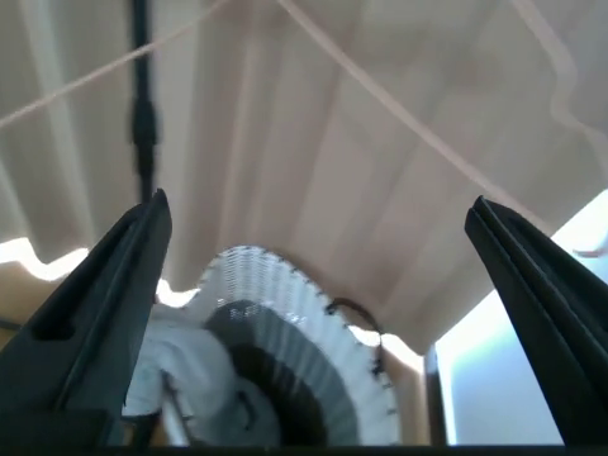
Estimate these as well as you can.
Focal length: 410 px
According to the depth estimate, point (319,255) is 108.7 centimetres from the camera.
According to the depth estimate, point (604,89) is 66.5 centimetres from the camera.
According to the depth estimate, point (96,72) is 67.1 centimetres from the camera.
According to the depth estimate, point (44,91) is 73.2 centimetres from the camera.
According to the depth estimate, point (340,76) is 70.7 centimetres from the camera.
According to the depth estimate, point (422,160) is 84.3 centimetres from the camera.
